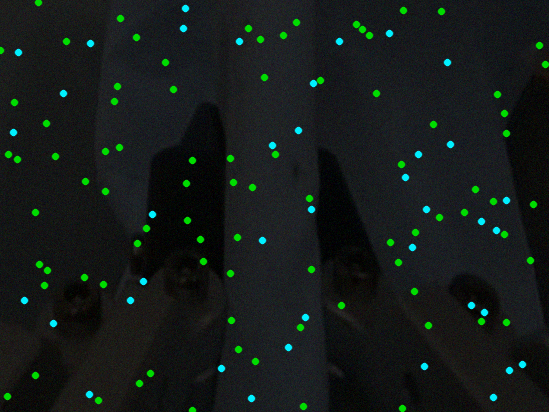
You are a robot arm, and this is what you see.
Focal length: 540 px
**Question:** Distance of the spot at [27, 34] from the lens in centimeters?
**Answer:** 66.6

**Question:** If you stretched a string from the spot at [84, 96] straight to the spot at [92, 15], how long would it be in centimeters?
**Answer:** 9.3

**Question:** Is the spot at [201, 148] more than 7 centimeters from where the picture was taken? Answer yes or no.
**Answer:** yes

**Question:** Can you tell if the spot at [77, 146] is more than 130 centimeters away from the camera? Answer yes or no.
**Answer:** no

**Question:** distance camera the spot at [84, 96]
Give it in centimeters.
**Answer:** 76.0

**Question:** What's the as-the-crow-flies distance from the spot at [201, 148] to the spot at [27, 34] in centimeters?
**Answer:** 64.2

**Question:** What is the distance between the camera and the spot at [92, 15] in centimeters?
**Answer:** 71.6

